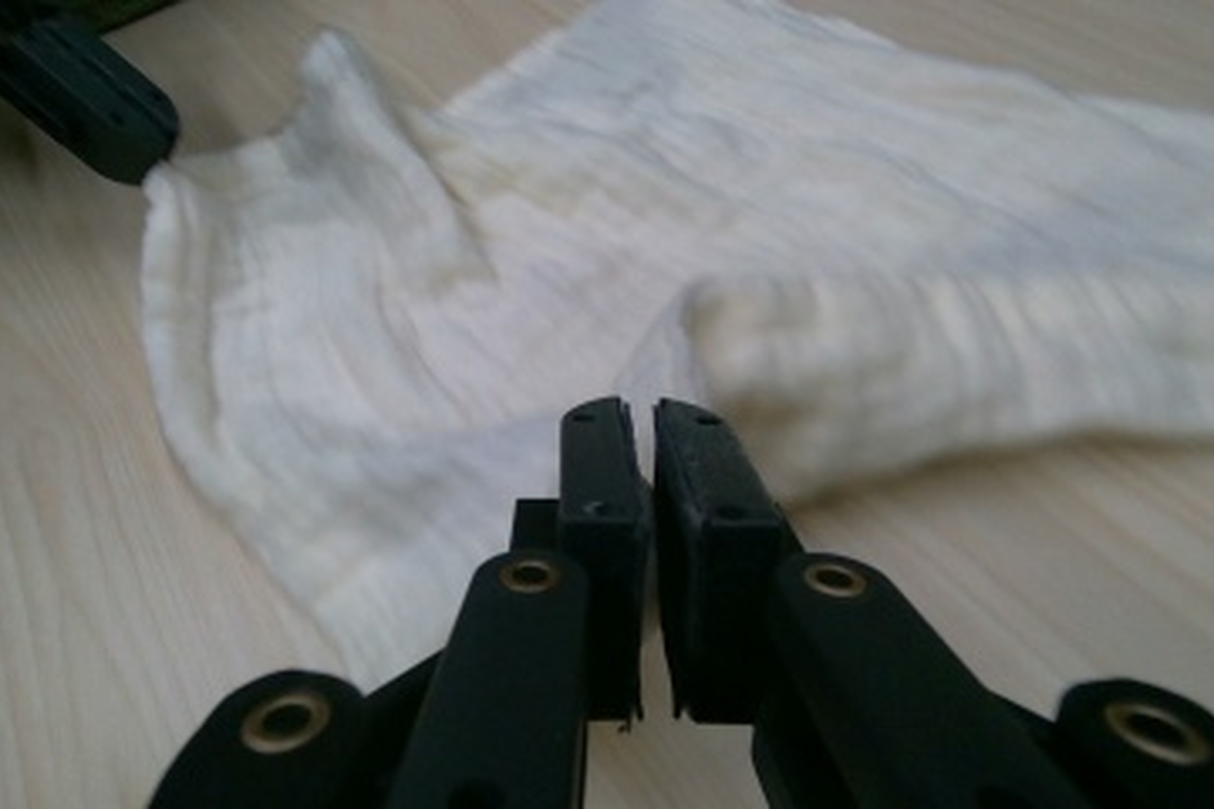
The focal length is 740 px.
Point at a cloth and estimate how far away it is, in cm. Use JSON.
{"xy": [787, 224], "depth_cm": 20.5}
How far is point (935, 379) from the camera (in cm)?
15.6
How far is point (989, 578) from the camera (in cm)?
14.7
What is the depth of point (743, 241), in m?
0.203
